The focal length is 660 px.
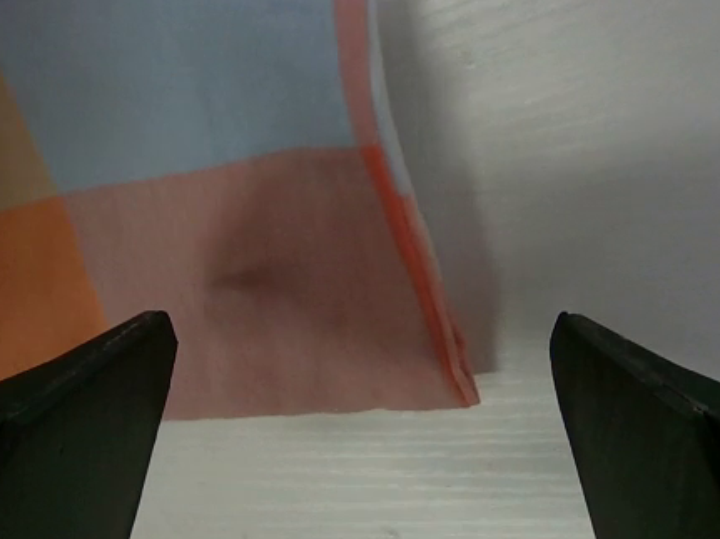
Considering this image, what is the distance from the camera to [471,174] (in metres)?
0.15

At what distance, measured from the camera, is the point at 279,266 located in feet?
0.54

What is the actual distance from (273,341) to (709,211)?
0.11m

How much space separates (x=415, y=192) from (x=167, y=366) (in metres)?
0.07

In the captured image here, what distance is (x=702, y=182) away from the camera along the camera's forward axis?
132 mm

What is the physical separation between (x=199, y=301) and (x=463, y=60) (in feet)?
0.31

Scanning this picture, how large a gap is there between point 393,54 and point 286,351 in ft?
0.26

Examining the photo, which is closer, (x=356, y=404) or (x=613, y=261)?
(x=613, y=261)

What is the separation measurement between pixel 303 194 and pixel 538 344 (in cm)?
6.7

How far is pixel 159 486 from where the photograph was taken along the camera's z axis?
0.22 m

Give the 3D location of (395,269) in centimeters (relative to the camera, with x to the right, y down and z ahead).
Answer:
(0.8, 0.0, 15.3)

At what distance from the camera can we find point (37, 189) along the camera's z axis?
0.602 ft

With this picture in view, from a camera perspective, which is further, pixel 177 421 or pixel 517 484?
pixel 177 421

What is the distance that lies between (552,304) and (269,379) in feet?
0.25

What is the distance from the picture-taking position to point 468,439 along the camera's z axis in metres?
0.18

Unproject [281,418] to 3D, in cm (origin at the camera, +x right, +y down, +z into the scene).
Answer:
(-2.3, 4.3, 19.5)

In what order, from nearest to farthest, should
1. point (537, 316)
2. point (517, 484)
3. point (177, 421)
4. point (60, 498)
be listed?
point (60, 498) → point (537, 316) → point (517, 484) → point (177, 421)

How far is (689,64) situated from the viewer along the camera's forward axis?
124 millimetres

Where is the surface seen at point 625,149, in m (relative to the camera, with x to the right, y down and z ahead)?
(0.055, -0.025, 0.135)

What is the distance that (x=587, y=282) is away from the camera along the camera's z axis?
14.9 centimetres

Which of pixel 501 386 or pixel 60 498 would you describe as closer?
pixel 60 498

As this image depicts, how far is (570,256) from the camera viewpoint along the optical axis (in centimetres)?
14.7

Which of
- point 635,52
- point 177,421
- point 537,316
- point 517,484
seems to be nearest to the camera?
point 635,52
